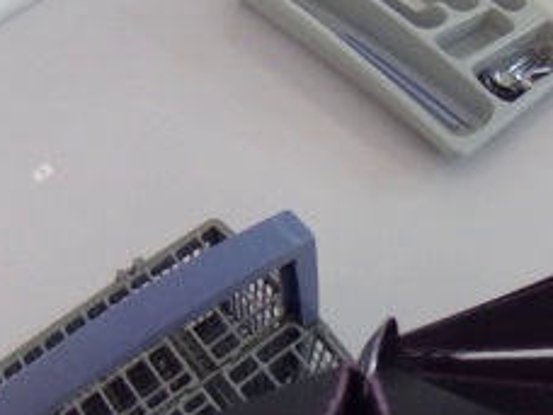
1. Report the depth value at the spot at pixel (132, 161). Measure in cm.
The camera is 48.9 cm from the spot at pixel (132, 161).
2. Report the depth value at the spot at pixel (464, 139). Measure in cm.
The camera is 46.8 cm from the spot at pixel (464, 139).
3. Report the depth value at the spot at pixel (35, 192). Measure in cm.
The camera is 46.8 cm from the spot at pixel (35, 192).
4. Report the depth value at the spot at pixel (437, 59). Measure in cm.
The camera is 52.4 cm from the spot at pixel (437, 59).
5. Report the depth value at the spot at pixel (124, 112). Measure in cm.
The camera is 52.3 cm from the spot at pixel (124, 112).
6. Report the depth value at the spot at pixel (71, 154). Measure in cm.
The camera is 49.3 cm from the spot at pixel (71, 154).
